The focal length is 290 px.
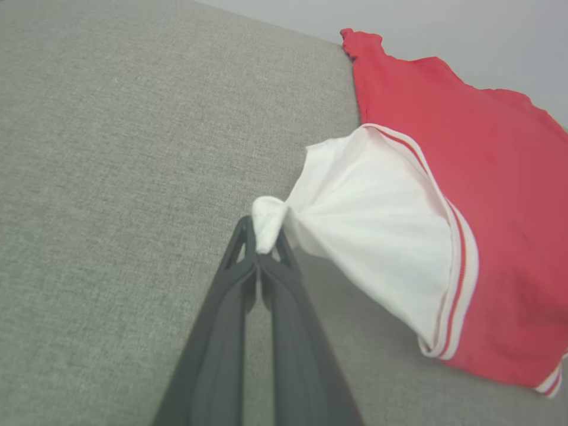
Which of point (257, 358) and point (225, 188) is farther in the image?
point (225, 188)

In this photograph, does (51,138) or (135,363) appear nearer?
(135,363)

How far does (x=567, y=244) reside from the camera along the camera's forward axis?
8.95 inches

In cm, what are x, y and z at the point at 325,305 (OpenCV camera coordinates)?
(2.2, 5.1, 16.3)

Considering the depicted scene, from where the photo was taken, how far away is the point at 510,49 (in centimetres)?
56.3

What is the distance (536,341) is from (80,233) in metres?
0.27

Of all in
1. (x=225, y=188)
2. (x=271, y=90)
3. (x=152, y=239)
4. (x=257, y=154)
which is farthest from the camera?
(x=271, y=90)

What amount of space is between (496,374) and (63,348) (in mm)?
224

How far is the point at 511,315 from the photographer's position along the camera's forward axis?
178 mm

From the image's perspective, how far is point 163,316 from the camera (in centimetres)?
13.8

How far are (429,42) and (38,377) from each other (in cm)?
72.6

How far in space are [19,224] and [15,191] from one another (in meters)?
0.02

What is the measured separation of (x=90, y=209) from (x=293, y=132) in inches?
5.98

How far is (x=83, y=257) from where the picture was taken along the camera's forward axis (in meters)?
0.14

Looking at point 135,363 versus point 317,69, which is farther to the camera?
point 317,69

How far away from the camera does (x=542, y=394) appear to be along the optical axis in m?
0.17

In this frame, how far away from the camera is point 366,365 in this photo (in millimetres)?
154

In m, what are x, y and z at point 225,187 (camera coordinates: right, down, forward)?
(-0.038, -0.016, 0.183)

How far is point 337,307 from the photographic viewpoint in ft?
0.54

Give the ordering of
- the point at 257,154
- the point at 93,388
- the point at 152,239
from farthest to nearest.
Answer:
the point at 257,154, the point at 152,239, the point at 93,388

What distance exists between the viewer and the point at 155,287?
0.469 feet

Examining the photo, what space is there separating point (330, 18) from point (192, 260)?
585 mm

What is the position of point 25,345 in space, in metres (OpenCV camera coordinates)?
(-0.111, 0.057, 0.117)
